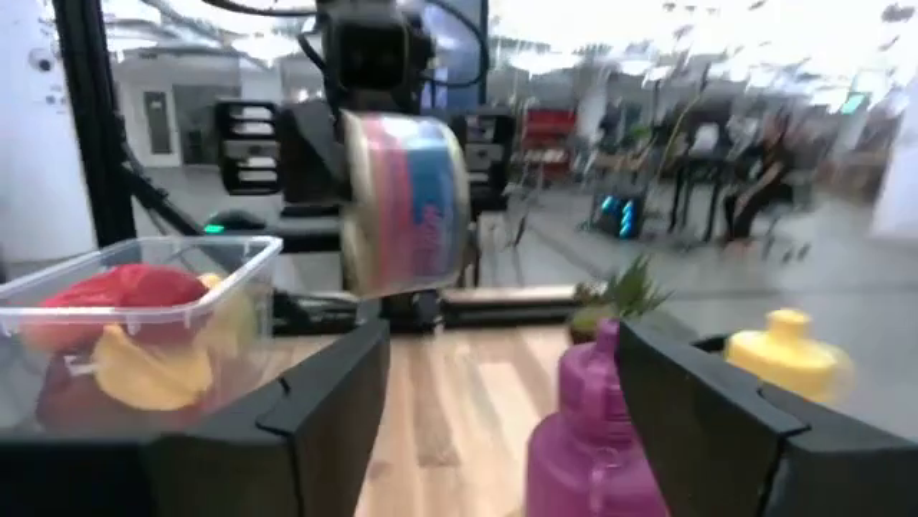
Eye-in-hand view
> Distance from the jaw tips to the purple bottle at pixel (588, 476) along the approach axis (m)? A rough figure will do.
0.07m
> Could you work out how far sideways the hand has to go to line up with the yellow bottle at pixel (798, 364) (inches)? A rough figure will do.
6in to the right
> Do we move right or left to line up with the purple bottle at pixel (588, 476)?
Right
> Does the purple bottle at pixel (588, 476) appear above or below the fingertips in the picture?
Below
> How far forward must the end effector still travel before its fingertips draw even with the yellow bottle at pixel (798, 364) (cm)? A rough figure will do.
10cm
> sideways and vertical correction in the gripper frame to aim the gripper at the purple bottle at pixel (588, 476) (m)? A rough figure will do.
0.05m to the right, then 0.11m down
